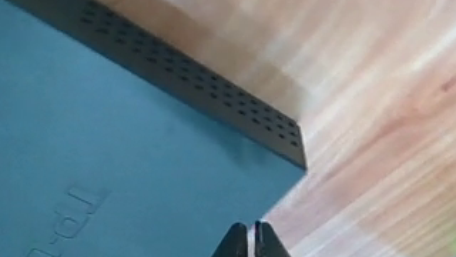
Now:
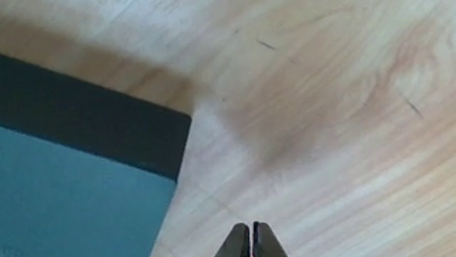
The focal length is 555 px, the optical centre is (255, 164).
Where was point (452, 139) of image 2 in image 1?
[313, 5]
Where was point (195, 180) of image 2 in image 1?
hidden
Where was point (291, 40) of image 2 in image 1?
out of view
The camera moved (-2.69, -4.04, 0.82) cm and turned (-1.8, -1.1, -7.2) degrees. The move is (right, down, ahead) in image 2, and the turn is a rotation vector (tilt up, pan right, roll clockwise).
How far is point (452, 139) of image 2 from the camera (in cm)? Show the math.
Same point in image 1: (313, 5)
Lens distortion: small
Without the rotation = (313, 5) rotated by (1.8, 1.1, 7.2) degrees = (345, -5)
Disparity in y = -5 - 139 = -144 px
Pixels from centre = -5 - 164 = -169 px
Depth = (focal length * move down - pixels from centre * move ahead) / disparity = (555 * (-4.04) - (-169) * 0.82) / (-144) = (-2242.2 - (-138.58)) / (-144) = -2103.62 / (-144) = 14.6 cm
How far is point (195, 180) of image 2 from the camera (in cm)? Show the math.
Same point in image 1: hidden, so can't triangulate
Depth ≈ 16.0 cm
